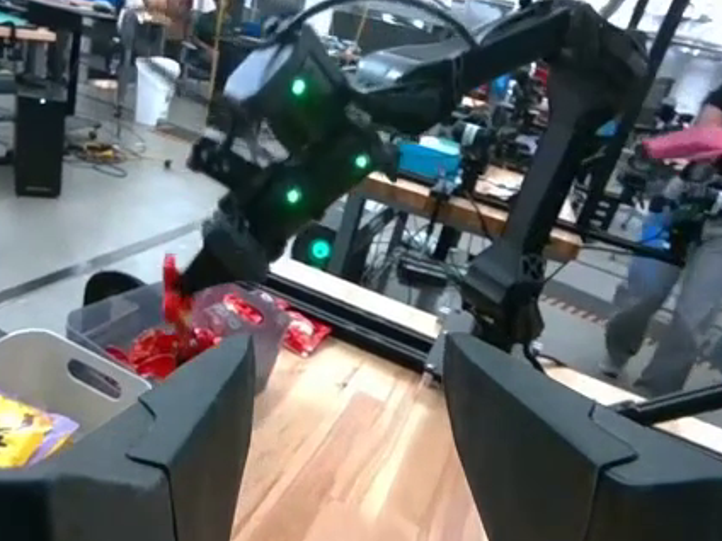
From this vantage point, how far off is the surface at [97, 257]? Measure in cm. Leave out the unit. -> 260.1
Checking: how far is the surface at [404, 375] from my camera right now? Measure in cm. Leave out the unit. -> 69.7
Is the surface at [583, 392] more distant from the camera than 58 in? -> no
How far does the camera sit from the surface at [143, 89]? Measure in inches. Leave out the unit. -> 197.1
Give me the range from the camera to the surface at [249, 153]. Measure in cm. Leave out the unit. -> 41.9
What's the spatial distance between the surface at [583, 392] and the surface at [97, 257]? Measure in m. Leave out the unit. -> 2.446
